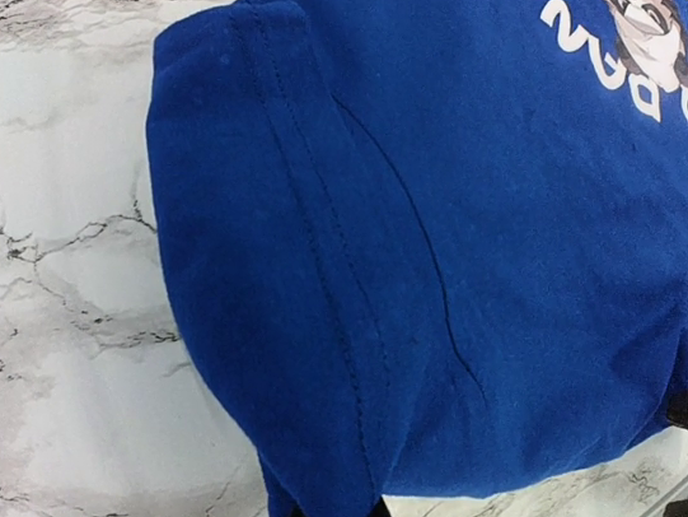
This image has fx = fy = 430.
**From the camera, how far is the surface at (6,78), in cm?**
The depth is 11.5 cm.

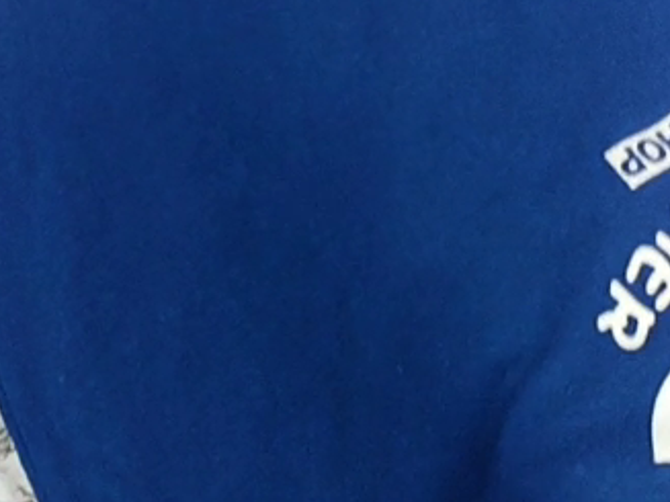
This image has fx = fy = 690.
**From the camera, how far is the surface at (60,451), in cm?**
The depth is 18.3 cm.

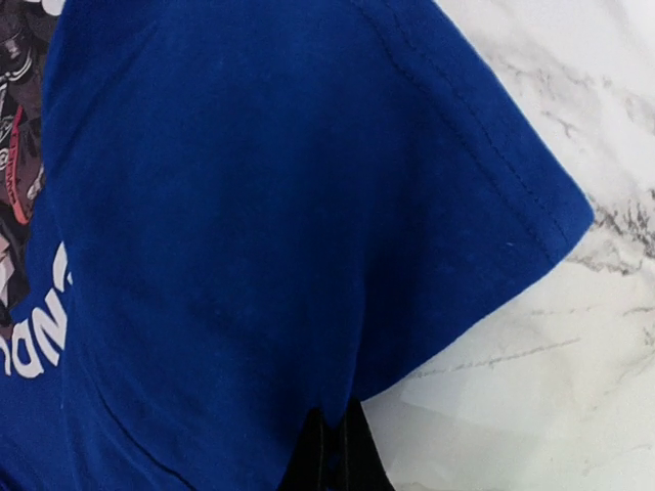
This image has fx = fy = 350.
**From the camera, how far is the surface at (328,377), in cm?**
The depth is 9.3 cm.

